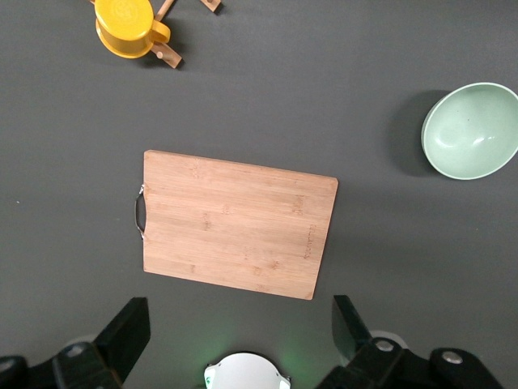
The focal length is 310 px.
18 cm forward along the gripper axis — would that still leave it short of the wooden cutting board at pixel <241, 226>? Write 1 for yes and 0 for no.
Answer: 1
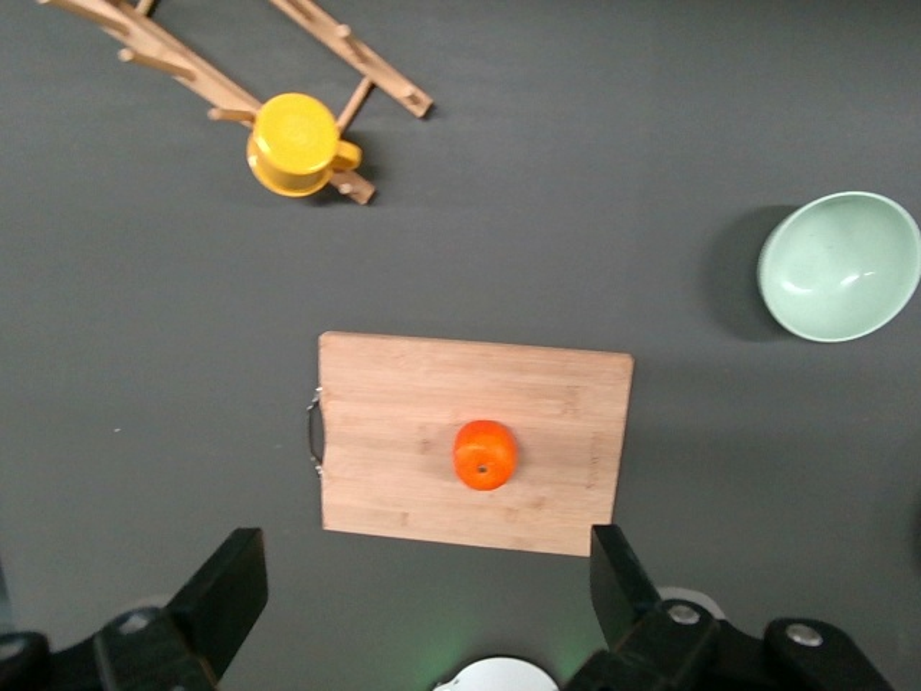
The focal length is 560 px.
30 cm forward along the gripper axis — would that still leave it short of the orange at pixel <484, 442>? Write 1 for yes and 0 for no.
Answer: 1
